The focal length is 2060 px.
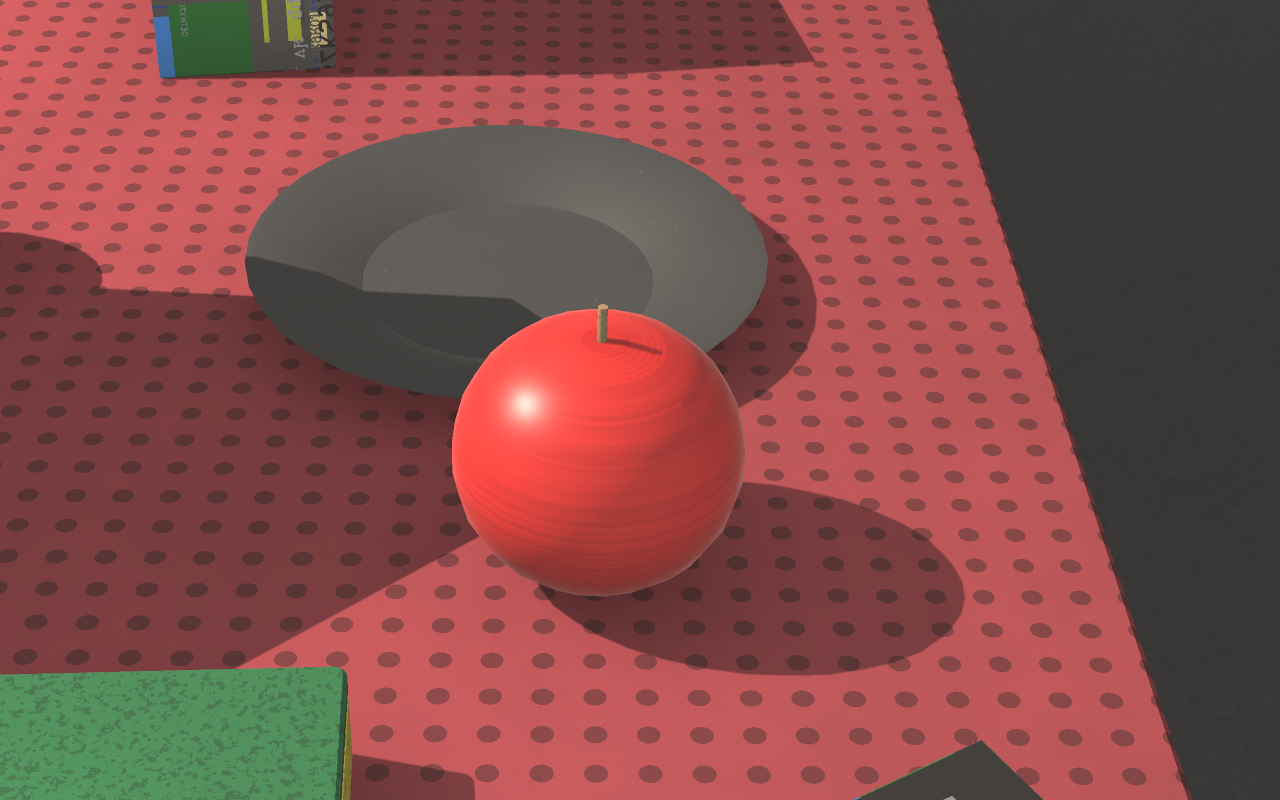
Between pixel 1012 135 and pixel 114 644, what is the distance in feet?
5.880

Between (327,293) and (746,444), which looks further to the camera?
(327,293)

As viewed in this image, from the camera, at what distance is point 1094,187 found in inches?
83.50

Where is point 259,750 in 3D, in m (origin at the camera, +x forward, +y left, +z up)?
(0.462, 0.085, -0.079)

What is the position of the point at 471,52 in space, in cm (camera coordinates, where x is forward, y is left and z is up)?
(81.1, 6.6, 13.7)

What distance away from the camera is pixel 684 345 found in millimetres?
534

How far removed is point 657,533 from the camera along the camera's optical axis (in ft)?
1.692

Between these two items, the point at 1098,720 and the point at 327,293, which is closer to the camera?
the point at 1098,720

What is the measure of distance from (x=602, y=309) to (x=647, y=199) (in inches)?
7.53

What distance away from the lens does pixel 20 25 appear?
2.678 ft

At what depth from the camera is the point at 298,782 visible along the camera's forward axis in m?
0.454

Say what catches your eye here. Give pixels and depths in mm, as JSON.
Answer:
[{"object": "plate", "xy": [495, 248], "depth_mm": 686}]

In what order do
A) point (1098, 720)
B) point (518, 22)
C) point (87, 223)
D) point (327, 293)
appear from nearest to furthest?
point (1098, 720) < point (327, 293) < point (87, 223) < point (518, 22)

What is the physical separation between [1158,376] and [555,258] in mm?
1265

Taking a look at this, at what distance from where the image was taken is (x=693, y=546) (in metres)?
0.528

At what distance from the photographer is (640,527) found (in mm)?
513

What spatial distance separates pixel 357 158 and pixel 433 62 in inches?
4.18

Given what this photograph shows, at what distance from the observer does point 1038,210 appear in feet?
6.820
